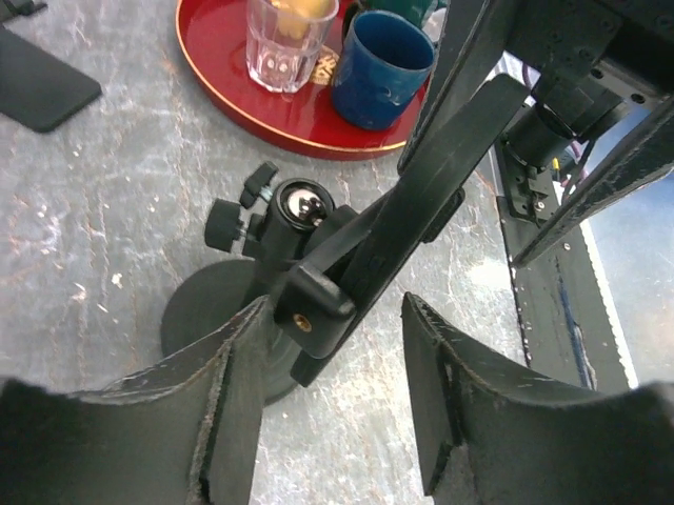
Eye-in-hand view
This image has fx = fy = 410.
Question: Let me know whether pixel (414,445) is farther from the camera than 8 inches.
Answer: yes

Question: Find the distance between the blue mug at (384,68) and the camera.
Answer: approx. 14.7 inches

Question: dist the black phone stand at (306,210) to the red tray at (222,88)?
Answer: approx. 12.0 inches

